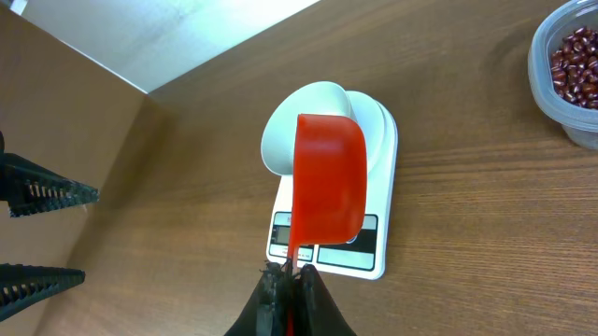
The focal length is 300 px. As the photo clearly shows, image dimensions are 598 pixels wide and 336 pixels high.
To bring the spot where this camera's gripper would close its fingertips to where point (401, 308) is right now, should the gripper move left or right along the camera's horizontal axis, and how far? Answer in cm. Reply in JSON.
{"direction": "right", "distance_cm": 9.6}

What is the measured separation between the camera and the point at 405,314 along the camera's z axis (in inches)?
10.74

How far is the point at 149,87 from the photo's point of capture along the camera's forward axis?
99.9 cm

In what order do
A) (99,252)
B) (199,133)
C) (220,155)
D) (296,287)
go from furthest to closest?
(99,252) > (199,133) > (220,155) > (296,287)

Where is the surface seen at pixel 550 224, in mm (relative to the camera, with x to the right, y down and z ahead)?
(201, 45, 237)

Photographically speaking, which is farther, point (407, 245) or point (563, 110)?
point (407, 245)

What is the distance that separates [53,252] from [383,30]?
95.8 centimetres

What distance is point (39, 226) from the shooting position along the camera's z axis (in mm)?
786

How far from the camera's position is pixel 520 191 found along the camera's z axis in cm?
25.9

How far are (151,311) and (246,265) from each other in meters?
0.22

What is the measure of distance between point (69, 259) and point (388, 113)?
909 mm

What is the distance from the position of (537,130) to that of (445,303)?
0.579 feet

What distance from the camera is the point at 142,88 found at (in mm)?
1013

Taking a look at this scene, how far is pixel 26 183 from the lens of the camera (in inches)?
10.91

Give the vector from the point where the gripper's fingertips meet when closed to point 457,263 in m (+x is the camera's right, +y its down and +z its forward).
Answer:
(0.142, 0.050, 0.170)

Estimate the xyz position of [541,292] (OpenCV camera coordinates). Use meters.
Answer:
(0.183, 0.093, 0.224)

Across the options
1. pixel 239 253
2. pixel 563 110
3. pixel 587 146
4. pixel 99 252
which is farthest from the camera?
pixel 99 252

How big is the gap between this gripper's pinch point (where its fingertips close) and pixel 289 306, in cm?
1.9

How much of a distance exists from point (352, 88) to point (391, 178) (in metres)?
0.17

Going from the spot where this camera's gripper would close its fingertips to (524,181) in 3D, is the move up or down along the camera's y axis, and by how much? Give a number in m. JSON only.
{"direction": "up", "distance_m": 0.023}

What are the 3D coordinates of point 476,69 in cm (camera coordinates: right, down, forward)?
(20.0, -10.9, 33.5)

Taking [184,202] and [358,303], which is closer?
[358,303]

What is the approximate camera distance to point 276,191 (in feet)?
1.45

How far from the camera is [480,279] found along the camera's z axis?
0.25 meters

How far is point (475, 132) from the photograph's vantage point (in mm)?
305

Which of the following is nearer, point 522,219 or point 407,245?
point 522,219

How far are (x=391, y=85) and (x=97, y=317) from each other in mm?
689
